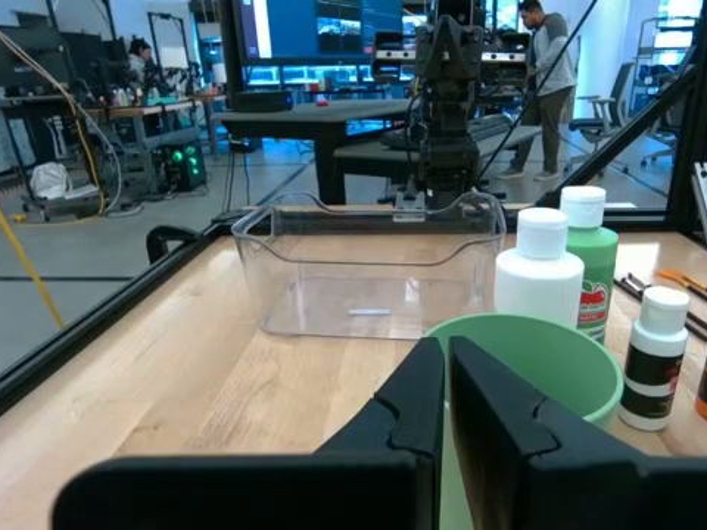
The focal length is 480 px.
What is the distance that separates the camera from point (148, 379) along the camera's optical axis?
1.445 ft

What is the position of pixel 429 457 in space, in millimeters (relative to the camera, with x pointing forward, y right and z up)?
(55, 9, -23)

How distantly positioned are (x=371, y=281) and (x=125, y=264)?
10.611 feet

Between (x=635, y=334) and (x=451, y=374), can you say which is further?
(x=635, y=334)

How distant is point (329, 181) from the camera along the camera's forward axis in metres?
1.30

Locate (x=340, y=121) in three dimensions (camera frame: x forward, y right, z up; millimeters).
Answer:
(1233, -29, 368)

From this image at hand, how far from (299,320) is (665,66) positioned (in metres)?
4.89

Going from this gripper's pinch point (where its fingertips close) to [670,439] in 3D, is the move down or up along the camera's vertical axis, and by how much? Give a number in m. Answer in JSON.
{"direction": "down", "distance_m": 0.102}

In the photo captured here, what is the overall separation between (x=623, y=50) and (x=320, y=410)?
525.5 cm

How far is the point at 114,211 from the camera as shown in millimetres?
4617

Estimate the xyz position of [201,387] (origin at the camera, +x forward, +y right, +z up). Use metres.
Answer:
(0.420, -0.130, -0.106)

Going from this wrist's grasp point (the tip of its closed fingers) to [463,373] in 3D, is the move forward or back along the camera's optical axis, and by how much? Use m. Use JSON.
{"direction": "back", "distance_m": 0.024}

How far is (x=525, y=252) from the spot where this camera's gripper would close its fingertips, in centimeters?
17.4

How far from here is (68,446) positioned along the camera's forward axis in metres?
0.36

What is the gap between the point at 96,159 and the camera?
15.967ft

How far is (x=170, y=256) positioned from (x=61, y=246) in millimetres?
3618

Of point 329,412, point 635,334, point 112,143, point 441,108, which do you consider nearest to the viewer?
point 635,334

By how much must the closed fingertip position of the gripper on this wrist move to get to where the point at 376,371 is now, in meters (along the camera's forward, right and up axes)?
(0.312, 0.001, -0.074)

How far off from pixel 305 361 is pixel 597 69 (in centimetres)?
517.2

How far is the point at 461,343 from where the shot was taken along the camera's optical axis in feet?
0.33

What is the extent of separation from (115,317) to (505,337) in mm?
471

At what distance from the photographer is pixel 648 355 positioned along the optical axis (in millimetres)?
299

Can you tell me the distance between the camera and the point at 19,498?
321 millimetres

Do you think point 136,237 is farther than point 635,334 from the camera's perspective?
Yes

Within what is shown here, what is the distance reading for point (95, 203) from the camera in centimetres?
476.5

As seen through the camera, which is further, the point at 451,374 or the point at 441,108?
the point at 441,108

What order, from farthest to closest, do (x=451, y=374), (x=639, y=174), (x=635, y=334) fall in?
1. (x=639, y=174)
2. (x=635, y=334)
3. (x=451, y=374)
